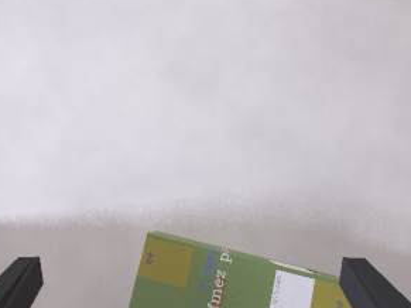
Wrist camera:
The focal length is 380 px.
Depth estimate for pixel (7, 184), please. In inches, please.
8.7 in.
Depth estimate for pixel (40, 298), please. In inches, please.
8.3 in.
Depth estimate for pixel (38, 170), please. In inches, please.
8.8 in.
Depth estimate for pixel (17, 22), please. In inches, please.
9.5 in.
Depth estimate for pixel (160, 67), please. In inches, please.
9.2 in.
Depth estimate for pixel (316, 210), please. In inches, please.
8.6 in.
